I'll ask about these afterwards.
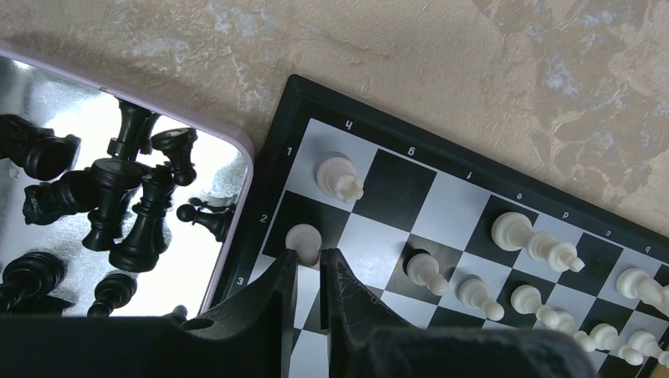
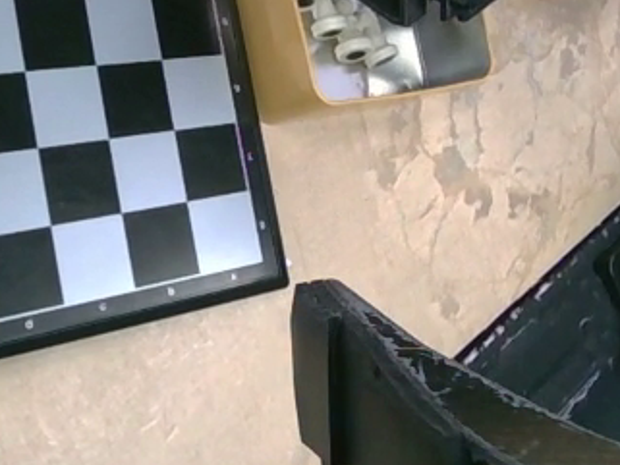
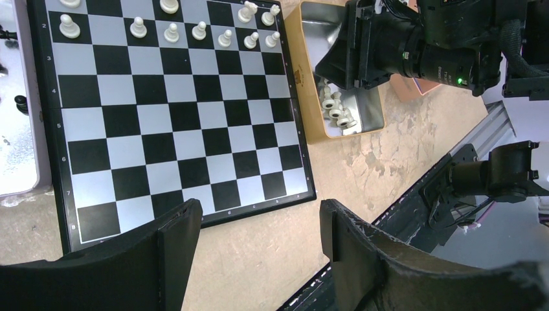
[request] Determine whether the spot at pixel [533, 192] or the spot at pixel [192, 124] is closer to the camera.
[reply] The spot at pixel [192, 124].
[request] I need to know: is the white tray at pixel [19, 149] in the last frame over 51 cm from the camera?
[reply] No.
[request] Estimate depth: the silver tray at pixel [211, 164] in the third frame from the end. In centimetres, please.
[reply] Roughly 16 cm.
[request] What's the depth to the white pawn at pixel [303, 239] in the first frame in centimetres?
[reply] Roughly 16 cm.
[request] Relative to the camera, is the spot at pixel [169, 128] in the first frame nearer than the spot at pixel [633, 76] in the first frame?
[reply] Yes.
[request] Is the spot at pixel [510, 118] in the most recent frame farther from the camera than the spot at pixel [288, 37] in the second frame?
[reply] Yes.
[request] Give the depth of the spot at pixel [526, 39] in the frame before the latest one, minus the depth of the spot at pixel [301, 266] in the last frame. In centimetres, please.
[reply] 15 cm.
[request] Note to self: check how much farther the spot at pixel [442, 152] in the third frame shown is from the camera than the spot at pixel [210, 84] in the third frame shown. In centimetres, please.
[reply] Roughly 22 cm.
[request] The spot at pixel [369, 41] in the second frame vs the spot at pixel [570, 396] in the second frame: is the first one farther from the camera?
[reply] No.
